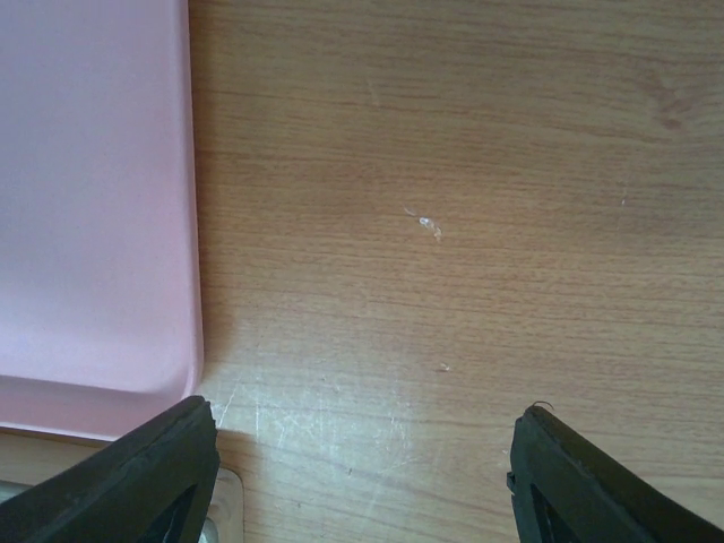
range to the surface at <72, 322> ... 153 mm.
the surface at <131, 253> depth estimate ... 144 mm.
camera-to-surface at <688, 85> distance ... 113 mm.
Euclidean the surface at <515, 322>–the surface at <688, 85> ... 77 mm.
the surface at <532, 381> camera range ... 140 mm.
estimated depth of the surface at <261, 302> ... 144 mm.
